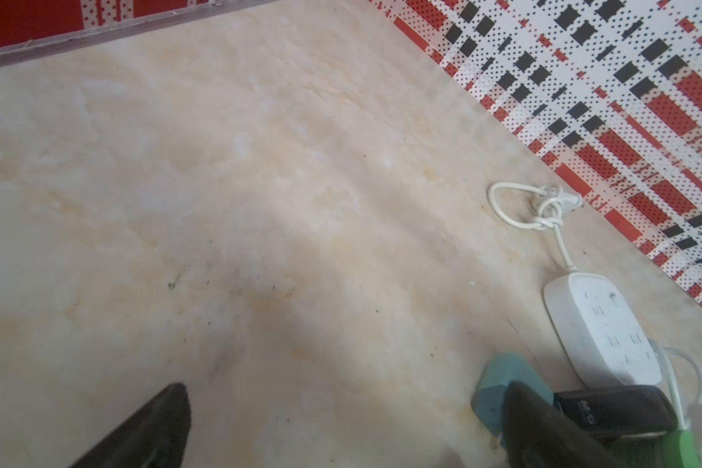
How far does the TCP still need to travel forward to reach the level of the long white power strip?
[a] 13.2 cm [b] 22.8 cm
a
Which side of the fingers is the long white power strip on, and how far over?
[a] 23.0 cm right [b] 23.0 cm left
a
